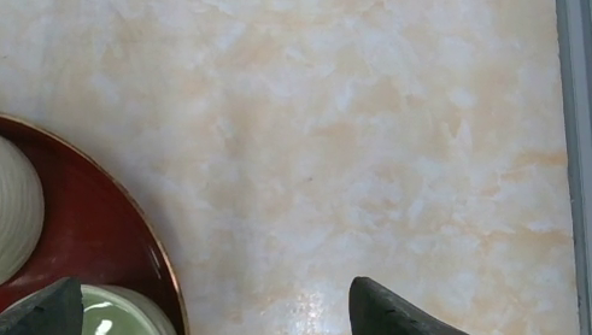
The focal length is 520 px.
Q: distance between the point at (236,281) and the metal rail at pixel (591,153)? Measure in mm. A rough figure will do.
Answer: 241 mm
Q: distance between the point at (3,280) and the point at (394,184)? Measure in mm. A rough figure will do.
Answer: 245 mm
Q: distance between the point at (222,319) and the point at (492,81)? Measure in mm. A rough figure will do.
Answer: 232 mm
